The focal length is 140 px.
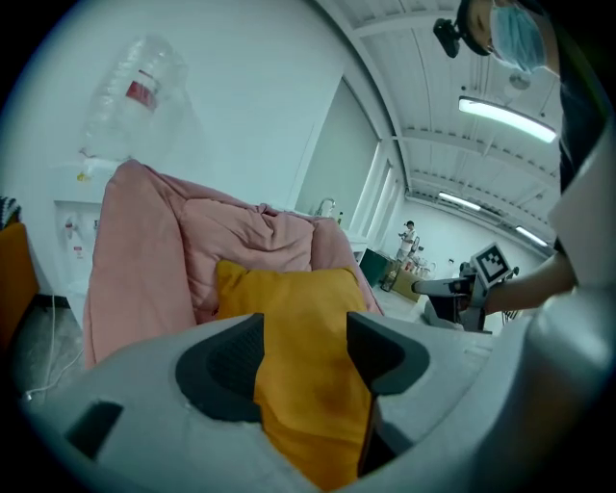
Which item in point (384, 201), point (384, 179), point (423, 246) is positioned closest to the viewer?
point (384, 179)

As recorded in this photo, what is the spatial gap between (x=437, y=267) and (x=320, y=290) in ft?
17.052

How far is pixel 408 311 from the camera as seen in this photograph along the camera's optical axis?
1.903 m

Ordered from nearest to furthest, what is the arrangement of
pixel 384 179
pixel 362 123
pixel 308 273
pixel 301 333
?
pixel 301 333 < pixel 308 273 < pixel 362 123 < pixel 384 179

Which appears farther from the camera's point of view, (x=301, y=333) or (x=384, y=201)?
(x=384, y=201)

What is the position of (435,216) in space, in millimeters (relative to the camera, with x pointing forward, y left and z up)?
(3620, -3940, 837)

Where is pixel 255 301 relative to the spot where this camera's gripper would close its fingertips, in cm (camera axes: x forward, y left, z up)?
(9.9, 9.0, -3.8)

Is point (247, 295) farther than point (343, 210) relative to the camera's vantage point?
No

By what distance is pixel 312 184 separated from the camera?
1.456 meters

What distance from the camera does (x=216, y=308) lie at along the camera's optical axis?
223 mm

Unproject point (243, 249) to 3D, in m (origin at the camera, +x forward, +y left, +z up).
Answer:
(0.280, 0.134, -0.014)

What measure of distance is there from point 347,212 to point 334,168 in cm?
83.5

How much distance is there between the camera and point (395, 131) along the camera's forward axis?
1995 mm

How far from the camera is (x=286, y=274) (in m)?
0.286

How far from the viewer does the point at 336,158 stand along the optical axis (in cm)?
156.9

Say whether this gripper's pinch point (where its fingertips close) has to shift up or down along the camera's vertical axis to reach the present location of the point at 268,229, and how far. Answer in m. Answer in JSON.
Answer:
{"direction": "up", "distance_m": 0.085}

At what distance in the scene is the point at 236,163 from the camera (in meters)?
0.749

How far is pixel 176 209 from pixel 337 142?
179.2 centimetres

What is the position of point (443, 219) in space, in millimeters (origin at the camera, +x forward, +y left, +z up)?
(3458, -4111, 735)

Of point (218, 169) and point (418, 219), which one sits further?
point (418, 219)

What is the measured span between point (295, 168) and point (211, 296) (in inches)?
42.86

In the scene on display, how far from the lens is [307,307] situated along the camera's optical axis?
0.242 meters

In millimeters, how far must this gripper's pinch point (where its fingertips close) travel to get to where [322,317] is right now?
156

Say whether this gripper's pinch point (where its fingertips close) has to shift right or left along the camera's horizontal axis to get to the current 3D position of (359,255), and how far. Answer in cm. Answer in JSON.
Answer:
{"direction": "right", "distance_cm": 56.3}

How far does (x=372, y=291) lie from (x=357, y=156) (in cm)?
208.3

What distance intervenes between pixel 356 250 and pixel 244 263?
4.053ft

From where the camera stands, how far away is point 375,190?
240.1 centimetres
